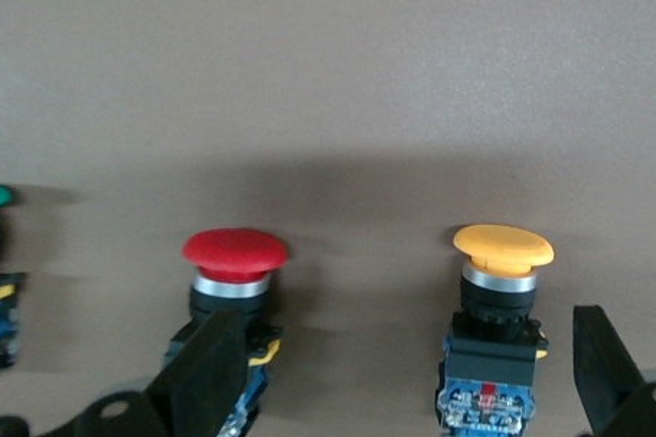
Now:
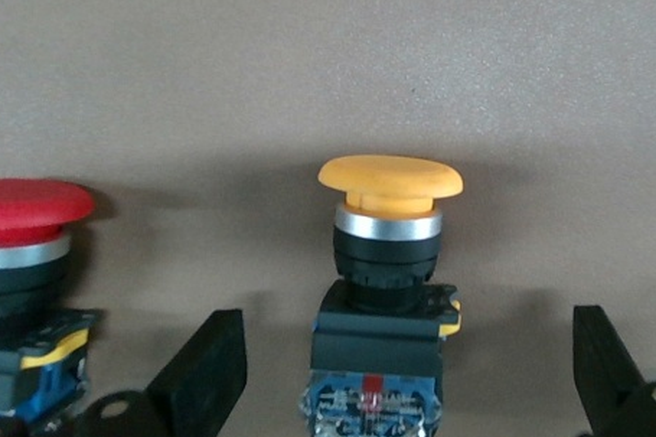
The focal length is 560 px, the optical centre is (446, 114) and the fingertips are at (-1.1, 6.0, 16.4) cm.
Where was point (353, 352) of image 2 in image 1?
[475, 366]
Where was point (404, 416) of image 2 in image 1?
[509, 412]
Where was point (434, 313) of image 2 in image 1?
[531, 342]
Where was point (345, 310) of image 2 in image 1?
[469, 337]
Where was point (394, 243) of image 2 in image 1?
[506, 293]
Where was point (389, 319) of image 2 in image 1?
[501, 345]
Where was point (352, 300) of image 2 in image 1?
[471, 328]
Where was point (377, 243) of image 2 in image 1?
[493, 292]
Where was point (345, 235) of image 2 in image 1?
[470, 284]
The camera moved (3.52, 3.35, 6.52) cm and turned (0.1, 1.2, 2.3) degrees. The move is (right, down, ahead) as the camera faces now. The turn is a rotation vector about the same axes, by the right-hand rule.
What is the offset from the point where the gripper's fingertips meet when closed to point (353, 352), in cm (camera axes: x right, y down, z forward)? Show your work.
In image 1: (475, 366)
Lens distortion: small
With the camera's turn undone = (475, 366) rotated by (-0.1, -1.2, -2.3) degrees = (473, 366)
Disparity in x = 473 − 353 = 120 px
Pixels from centre = 473 − 446 = 27 px
Depth = (focal length × move right − pixels from centre × move ahead) / disparity = (560 × 3.52 − 27 × 6.52) / 120 = (1971.2 − 176.04) / 120 = 1795.16 / 120 = 15.0 cm
Right of the camera = (x − centre x) × depth / focal length = (353 − 446) × 15.0 / 560 = -2.5 cm
Down from the camera = (y − centre y) × depth / focal length = (352 − 114) × 15.0 / 560 = 6.4 cm
Offset = (right, down, depth) − fingertips = (-2.5, 6.4, 15.0) − (-1.1, 6.0, 16.4) = (-1.4, 0.4, -1.4) cm
Between the fingers? yes
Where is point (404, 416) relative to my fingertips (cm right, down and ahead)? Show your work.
In image 1: (509, 412)
Lens distortion: small
With the camera's turn undone = (509, 412) rotated by (-0.1, -1.2, -2.3) degrees = (509, 410)
Disparity in x = 509 − 404 = 105 px
Pixels from centre = 509 − 446 = 63 px
Depth = (focal length × move right − pixels from centre × move ahead) / disparity = (560 × 3.52 − 63 × 6.52) / 105 = (1971.2 − 410.76) / 105 = 1560.44 / 105 = 14.9 cm
Right of the camera = (x − centre x) × depth / focal length = (404 − 446) × 14.9 / 560 = -1.1 cm
Down from the camera = (y − centre y) × depth / focal length = (416 − 114) × 14.9 / 560 = 8.0 cm
Offset = (right, down, depth) − fingertips = (-1.1, 8.0, 14.9) − (-1.1, 6.0, 16.4) = (0.0, 2.0, -1.5) cm
Between the fingers? no
